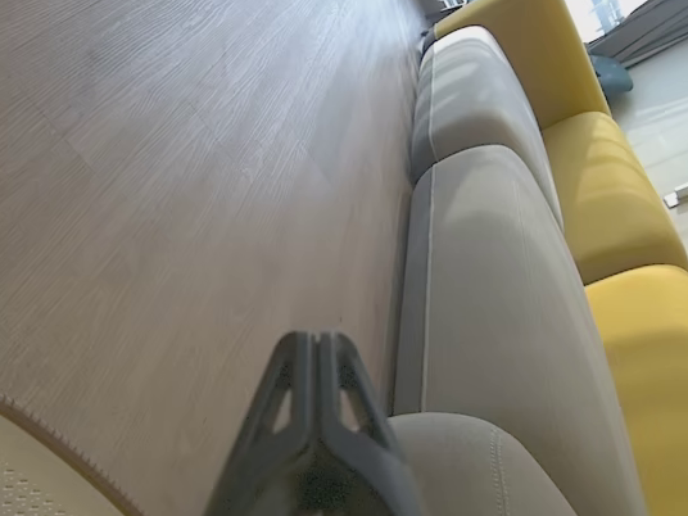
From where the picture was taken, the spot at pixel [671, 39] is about 364.0 centimeters away.
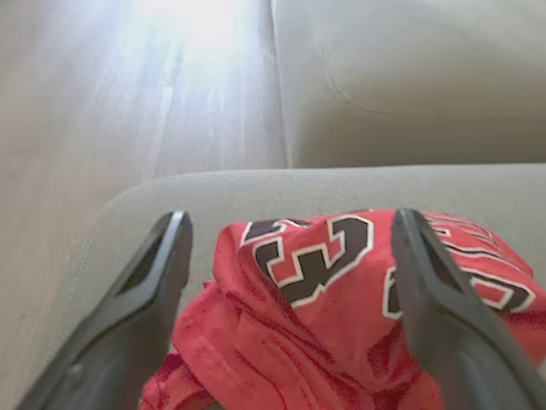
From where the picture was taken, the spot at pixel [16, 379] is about 70.5 centimeters away.
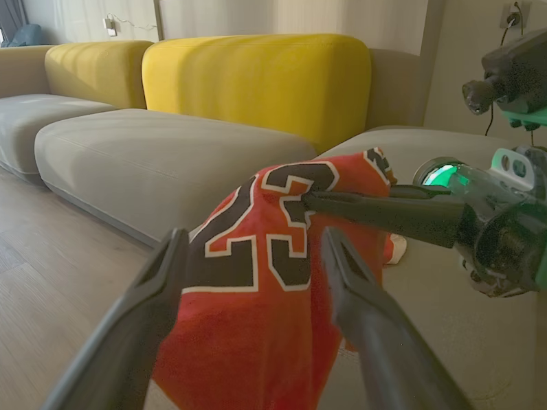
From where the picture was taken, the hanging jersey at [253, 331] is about 13.7 centimeters away.
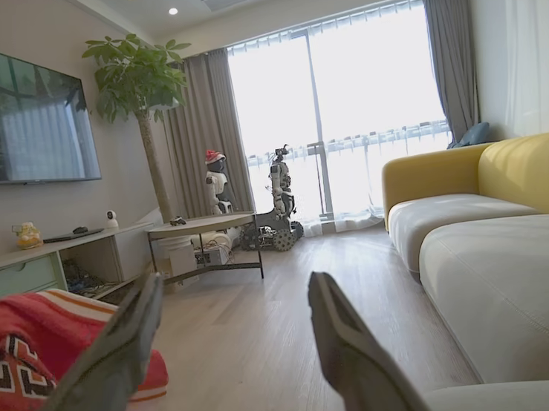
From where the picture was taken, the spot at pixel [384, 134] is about 379.3 centimeters away.
